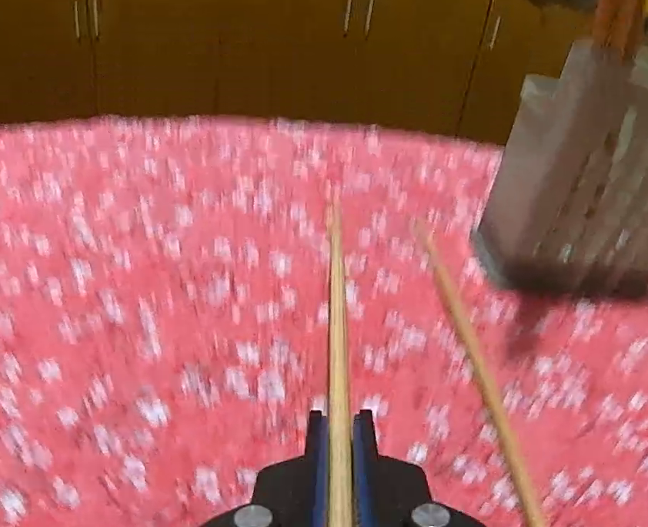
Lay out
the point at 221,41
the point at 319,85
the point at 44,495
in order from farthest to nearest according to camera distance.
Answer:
the point at 319,85 → the point at 221,41 → the point at 44,495

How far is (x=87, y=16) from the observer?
1.088 m

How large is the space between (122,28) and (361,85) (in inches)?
28.38

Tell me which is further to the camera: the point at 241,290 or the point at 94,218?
the point at 94,218

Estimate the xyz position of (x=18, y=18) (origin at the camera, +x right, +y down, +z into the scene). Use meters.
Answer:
(-0.890, -0.739, 1.037)

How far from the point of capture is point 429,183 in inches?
13.12

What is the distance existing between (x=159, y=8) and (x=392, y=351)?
126.8cm

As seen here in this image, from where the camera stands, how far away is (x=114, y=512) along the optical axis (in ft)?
0.471

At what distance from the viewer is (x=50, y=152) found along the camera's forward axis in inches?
12.65

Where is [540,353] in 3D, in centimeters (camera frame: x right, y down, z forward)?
(11.3, 4.5, 22.5)

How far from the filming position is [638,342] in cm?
23.9

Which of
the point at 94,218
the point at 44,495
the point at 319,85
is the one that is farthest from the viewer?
the point at 319,85

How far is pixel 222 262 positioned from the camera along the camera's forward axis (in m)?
0.250

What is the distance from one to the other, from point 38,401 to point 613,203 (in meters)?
0.297

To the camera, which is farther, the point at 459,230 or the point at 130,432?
the point at 459,230

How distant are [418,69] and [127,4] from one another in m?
0.862

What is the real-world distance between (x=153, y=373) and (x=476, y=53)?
4.592ft

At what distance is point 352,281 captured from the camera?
0.820 ft

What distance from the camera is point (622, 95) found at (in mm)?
171

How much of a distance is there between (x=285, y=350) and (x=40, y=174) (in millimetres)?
237

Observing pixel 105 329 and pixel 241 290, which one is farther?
pixel 241 290

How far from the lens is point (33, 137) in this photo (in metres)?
0.340

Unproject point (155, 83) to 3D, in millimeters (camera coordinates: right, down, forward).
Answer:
(-496, -539, 1270)
